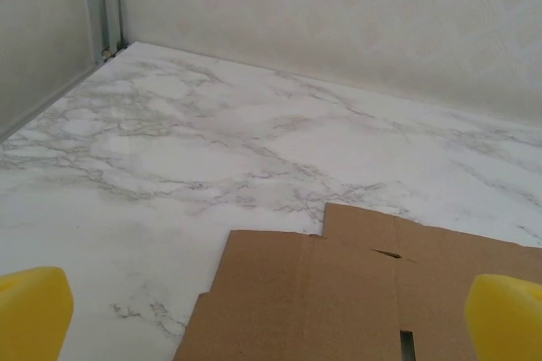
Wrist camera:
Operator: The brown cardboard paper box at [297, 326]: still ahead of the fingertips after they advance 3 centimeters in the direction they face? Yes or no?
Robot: yes
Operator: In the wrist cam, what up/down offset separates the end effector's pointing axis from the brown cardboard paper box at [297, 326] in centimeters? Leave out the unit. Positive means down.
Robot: 10.2
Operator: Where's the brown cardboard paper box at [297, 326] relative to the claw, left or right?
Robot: right
